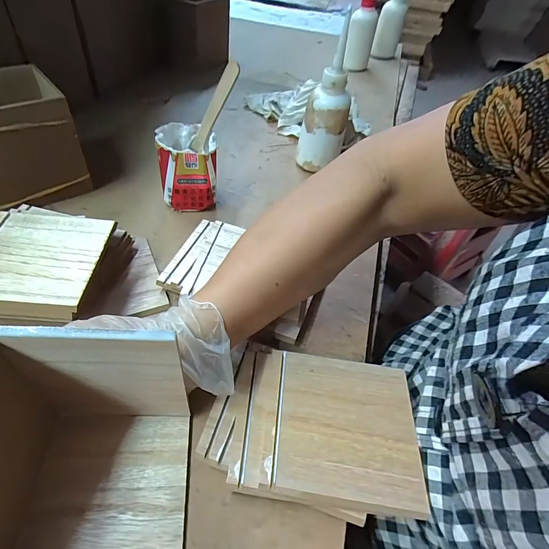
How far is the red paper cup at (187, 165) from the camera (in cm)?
40.0
